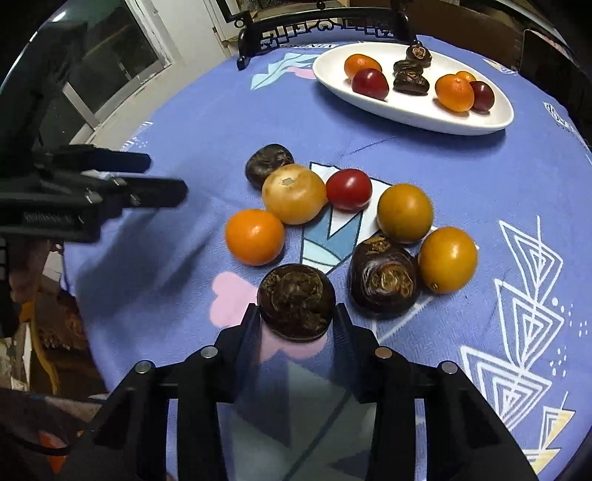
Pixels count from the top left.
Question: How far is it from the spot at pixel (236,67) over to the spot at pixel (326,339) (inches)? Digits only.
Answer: 20.8

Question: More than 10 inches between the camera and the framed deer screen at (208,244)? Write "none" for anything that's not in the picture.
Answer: none

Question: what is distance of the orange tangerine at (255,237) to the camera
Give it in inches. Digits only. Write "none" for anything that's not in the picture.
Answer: 5.2

